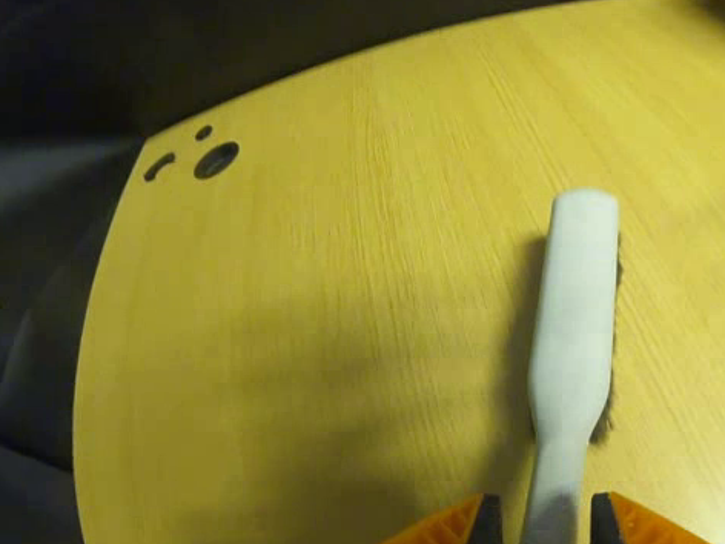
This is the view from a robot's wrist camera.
Need depth of the surface at column 438, row 328 from the camera. Use inches. Just the number.
10.5
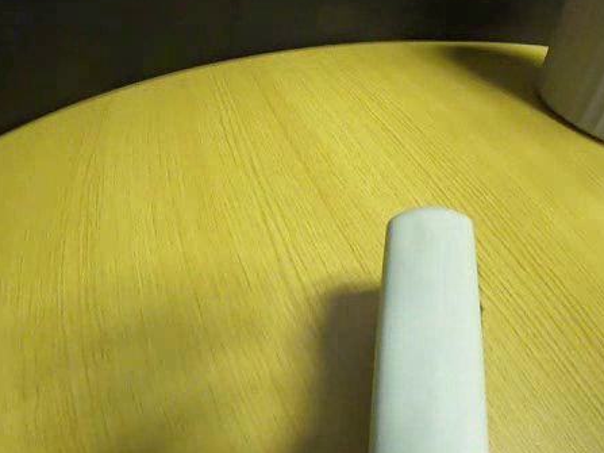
Need depth of the surface at column 96, row 403 from the camera. Use inches. Just the number.
7.1
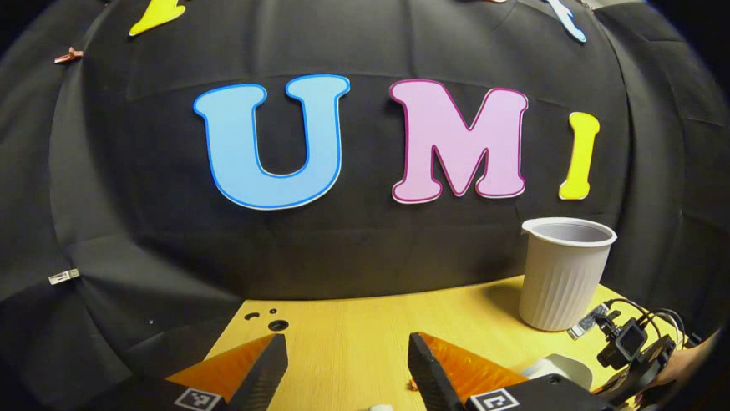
Need depth of the surface at column 389, row 168 from the camera. Use inches. Just the number.
22.5
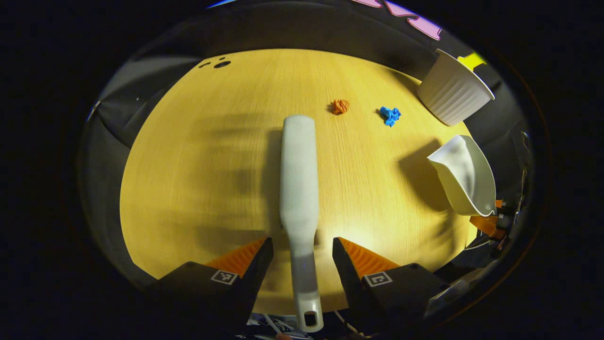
Need depth of the surface at column 180, row 227 from the camera. Use inches. Just the number.
6.0
